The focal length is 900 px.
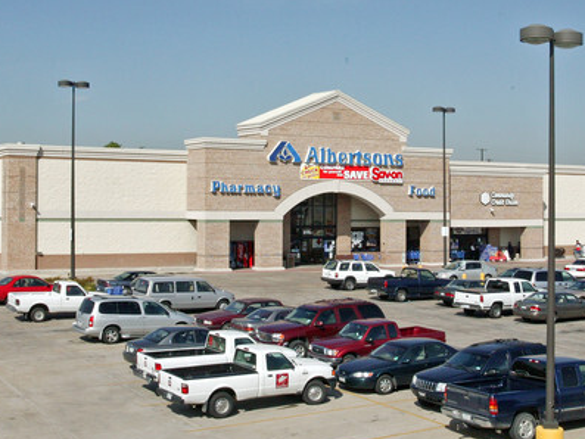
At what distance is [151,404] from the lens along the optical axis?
21.1 m

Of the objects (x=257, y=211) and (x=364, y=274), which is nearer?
(x=364, y=274)

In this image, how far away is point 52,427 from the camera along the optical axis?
1882cm

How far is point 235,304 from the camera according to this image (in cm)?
3451

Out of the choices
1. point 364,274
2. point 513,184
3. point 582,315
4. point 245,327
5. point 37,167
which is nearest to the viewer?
point 245,327

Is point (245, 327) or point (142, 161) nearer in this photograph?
point (245, 327)

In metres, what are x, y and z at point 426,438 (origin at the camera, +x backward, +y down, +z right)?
(-18.14, 4.42, 2.71)

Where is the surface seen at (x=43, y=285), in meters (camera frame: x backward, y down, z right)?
(-38.17, 2.78, -10.54)

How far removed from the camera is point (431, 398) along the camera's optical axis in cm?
1997

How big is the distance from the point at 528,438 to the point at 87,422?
9.23m

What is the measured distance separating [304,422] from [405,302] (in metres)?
23.9

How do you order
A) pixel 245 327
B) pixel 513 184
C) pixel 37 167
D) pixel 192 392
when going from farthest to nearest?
1. pixel 513 184
2. pixel 37 167
3. pixel 245 327
4. pixel 192 392

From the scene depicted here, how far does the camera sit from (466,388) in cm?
1808

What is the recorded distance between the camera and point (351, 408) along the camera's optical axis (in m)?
20.8

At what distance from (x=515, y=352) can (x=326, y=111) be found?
4183 cm

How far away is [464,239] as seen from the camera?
7150 cm

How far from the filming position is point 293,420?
19.7 m

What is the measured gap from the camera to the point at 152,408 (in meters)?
20.7

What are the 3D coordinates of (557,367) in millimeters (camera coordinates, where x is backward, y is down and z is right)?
(-18635, 3081, 5521)

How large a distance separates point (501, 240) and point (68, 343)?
4942 cm

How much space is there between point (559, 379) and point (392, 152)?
46250 mm

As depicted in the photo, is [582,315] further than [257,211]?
No

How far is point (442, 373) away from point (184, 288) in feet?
60.9
